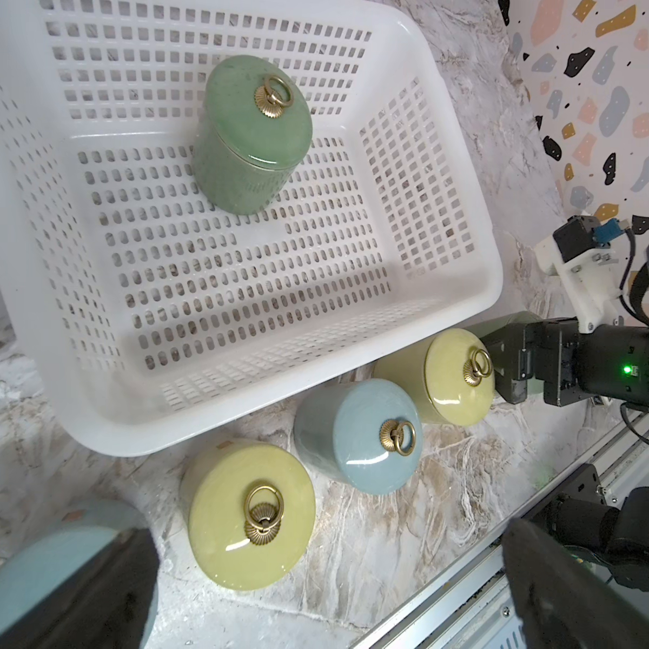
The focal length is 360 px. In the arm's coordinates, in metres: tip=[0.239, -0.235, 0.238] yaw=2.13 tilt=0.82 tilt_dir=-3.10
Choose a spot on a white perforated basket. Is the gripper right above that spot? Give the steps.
White perforated basket: at (183, 312)
Where the gripper would land: (222, 476)
Offset right in the picture: about -0.021 m
Offset up in the picture: about 0.111 m
Picture right, in the arm's axes = (cos(yaw), sin(yaw)) = (cos(2.13), sin(2.13)) = (-0.531, 0.848)
Picture up, in the arm's axes = (-sin(yaw), cos(yaw)) = (-0.848, -0.531)
Move = offset right * picture right + offset up * picture up = -0.021 * (-0.531, 0.848) + 0.111 * (-0.848, -0.531) = (-0.083, -0.077) m
Goal = tip + move = (0.239, -0.235) + (-0.083, -0.077) = (0.156, -0.312) m
Length of the move = sqrt((-0.083)^2 + (-0.077)^2) = 0.113 m
Lined up (within 0.02 m)? 0.113 >= 0.02, so no
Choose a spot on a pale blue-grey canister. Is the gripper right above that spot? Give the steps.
Pale blue-grey canister: at (356, 424)
Where the gripper would land: (222, 476)
Offset right in the picture: about 0.091 m
Offset up in the picture: about 0.027 m
Picture right, in the arm's axes = (cos(yaw), sin(yaw)) = (cos(2.13), sin(2.13)) = (-0.531, 0.848)
Picture up, in the arm's axes = (-sin(yaw), cos(yaw)) = (-0.848, -0.531)
Move = offset right * picture right + offset up * picture up = 0.091 * (-0.531, 0.848) + 0.027 * (-0.848, -0.531) = (-0.071, 0.063) m
Goal = tip + move = (0.239, -0.235) + (-0.071, 0.063) = (0.168, -0.172) m
Length of the move = sqrt((-0.071)^2 + 0.063^2) = 0.095 m
Lined up (within 0.02 m)? 0.095 >= 0.02, so no
